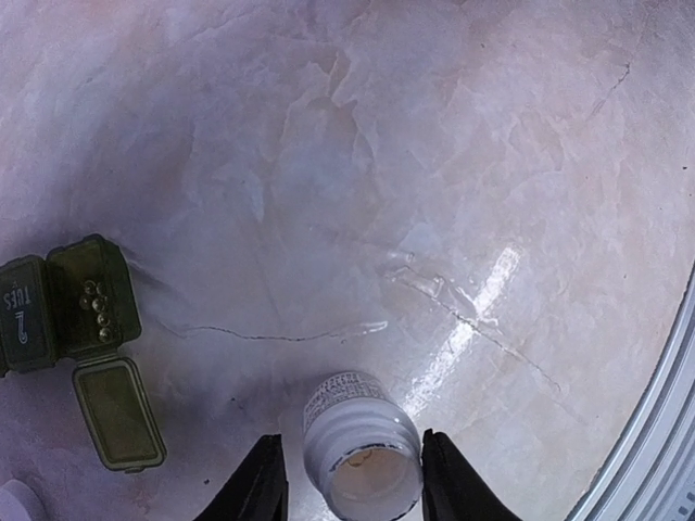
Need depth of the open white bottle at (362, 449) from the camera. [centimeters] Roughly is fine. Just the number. 8
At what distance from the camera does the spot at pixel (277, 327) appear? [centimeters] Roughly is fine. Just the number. 14
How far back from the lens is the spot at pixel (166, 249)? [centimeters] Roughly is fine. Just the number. 13
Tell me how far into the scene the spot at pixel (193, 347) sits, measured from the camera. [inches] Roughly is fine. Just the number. 5
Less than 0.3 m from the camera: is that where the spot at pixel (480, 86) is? Yep
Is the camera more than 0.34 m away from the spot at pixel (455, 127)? Nope
